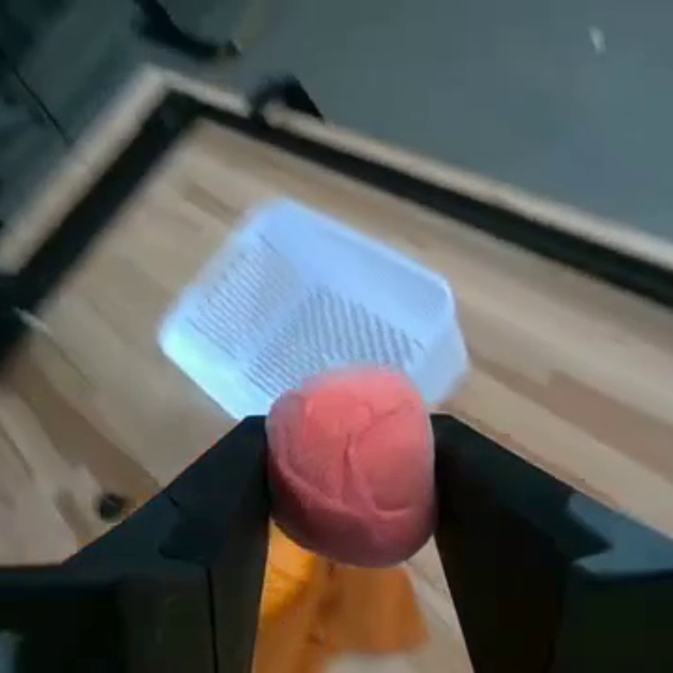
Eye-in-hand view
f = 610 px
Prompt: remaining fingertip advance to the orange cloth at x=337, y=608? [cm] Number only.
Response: 20.7

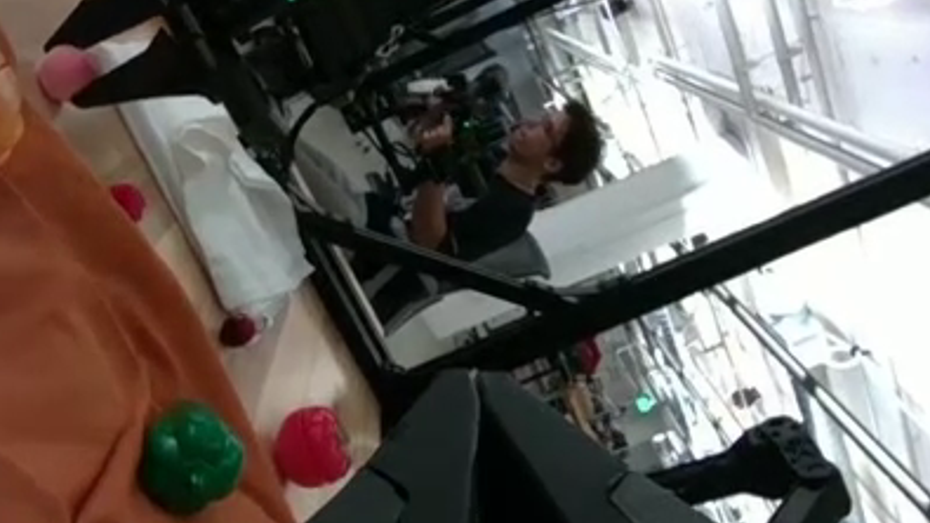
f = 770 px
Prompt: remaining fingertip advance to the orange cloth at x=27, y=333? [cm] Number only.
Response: 19.1

